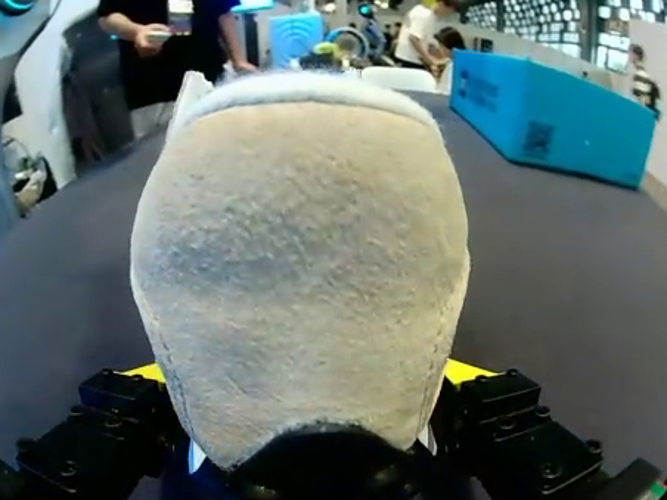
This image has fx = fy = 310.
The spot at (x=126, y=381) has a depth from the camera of 67 mm.
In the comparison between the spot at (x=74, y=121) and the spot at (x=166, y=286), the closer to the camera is the spot at (x=166, y=286).
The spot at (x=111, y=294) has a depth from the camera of 170 mm.
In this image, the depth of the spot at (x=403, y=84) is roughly 1449 mm.
